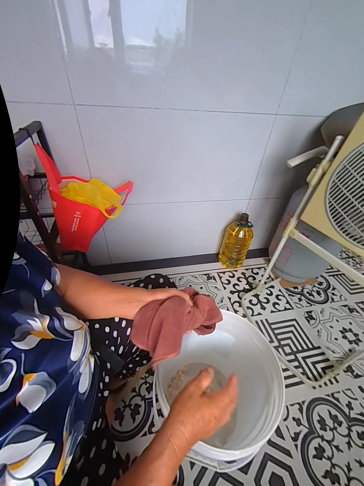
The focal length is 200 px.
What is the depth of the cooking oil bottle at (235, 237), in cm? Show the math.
Edge pixels: (246, 213), (226, 268)
Actual size ≈ 34.6 cm
Apparent size = √((246 − 226)² + (268 − 213)²) = 59 px
Depth = focal length × actual size / apparent size = 200 × 34.6 / 59 = 117.3 cm
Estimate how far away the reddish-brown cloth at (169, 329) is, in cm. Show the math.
Edge pixels: (137, 347), (212, 298)
Actual size ≈ 20.1 cm
Apparent size = √((212 − 137)² + (347 − 298)²) = 90 px
Depth = focal length × actual size / apparent size = 200 × 20.1 / 90 = 44.7 cm
